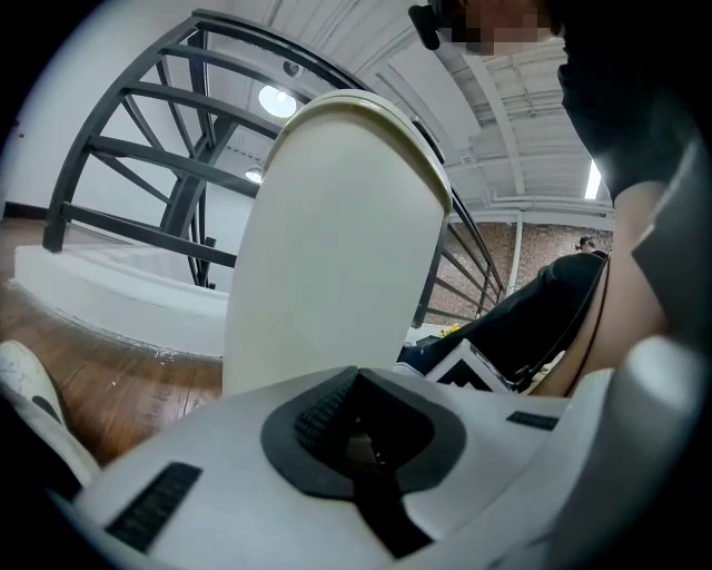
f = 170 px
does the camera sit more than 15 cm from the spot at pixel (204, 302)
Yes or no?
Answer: Yes.
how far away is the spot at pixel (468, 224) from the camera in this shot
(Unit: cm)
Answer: Approx. 139.2 cm.
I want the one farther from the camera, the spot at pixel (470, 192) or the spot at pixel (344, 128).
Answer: The spot at pixel (470, 192).
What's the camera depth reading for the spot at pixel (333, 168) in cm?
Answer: Approx. 11.5 cm.
